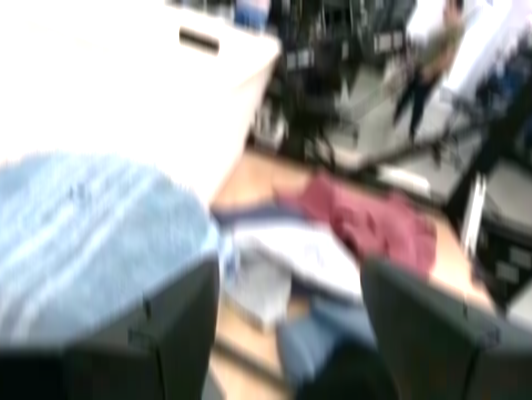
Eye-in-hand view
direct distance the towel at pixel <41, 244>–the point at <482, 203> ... 29 in
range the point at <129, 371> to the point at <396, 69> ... 23 in
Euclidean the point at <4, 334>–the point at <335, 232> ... 17 in
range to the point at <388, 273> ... 4 in
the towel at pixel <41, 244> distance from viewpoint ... 9 in
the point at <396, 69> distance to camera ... 22 in
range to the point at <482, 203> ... 28 in
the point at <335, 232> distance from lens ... 21 in
